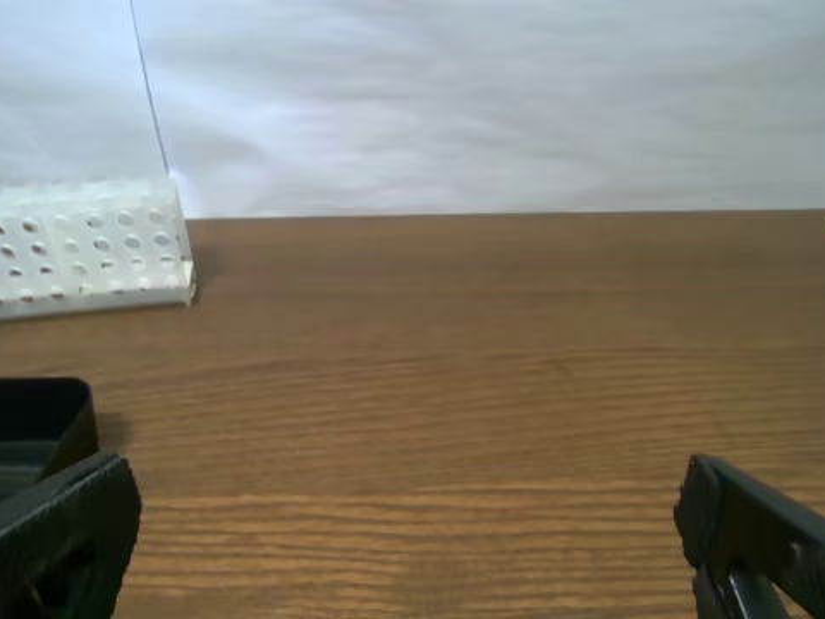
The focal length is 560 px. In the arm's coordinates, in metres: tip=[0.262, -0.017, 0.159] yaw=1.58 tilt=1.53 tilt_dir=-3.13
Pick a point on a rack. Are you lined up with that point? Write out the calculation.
Rack: pixel (52, 250)
Spot straight below the gripper: below the image
Gap right in the image: about -0.277 m
Gap up in the image: about 0.320 m
Image right, in the arm's axes = (cos(yaw), sin(yaw)) = (cos(1.58), sin(1.58)) = (-0.009, 1.000)
Image up, in the arm's axes = (-sin(yaw), cos(yaw)) = (-1.000, -0.009)
Move = gap right * image right + gap up * image up = -0.277 * (-0.009, 1.000) + 0.320 * (-1.000, -0.009) = (-0.318, -0.280) m
Target = tip + move = (0.262, -0.017) + (-0.318, -0.280) = (-0.056, -0.297) m
Length of the move = sqrt((-0.318)^2 + (-0.280)^2) = 0.424 m
Lined up (within 0.02 m)? 0.424 >= 0.02, so no
